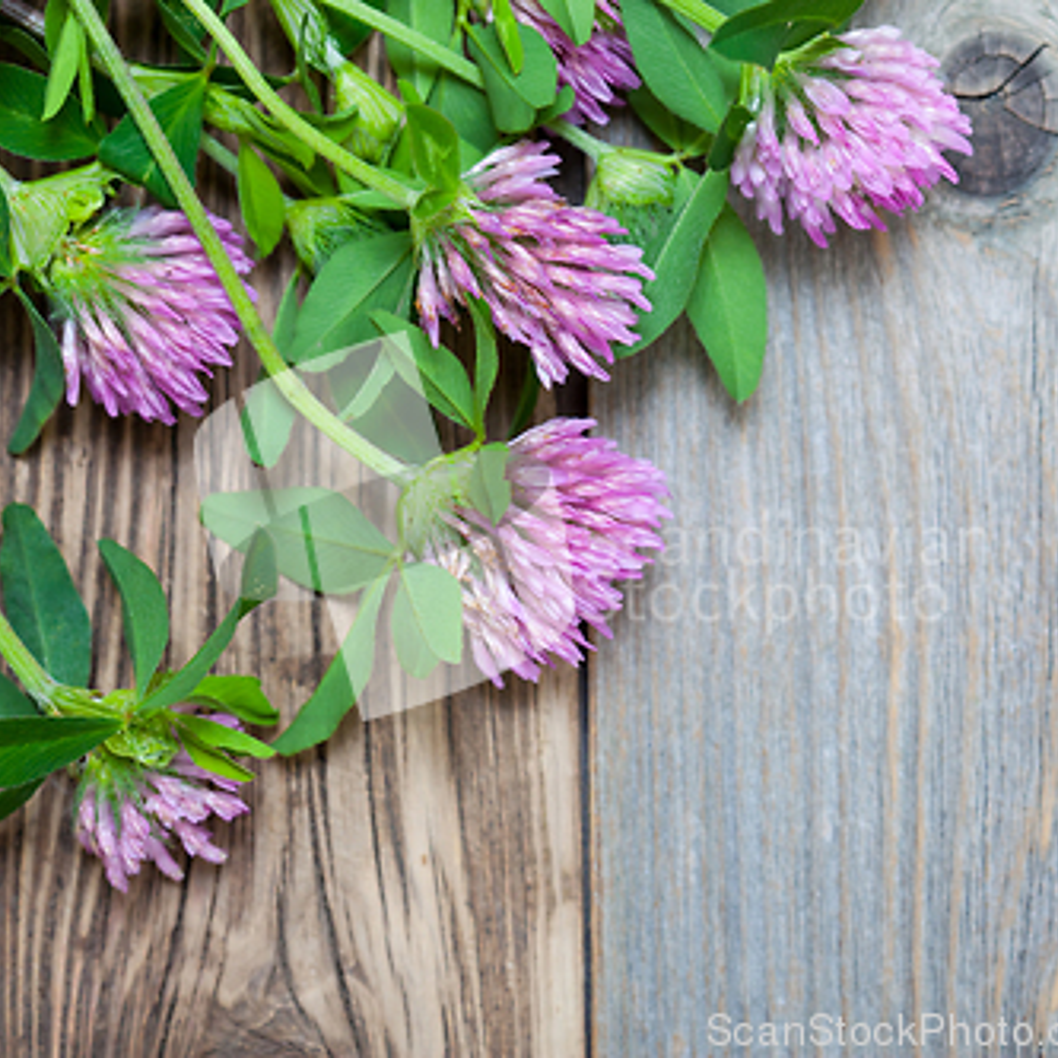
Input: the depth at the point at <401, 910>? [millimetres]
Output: 179 millimetres
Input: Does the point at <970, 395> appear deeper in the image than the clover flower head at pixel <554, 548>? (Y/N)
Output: Y
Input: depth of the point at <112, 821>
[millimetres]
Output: 164 millimetres
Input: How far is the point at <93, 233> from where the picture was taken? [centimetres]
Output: 16.3 centimetres
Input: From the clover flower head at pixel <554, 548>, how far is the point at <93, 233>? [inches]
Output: 2.4 inches
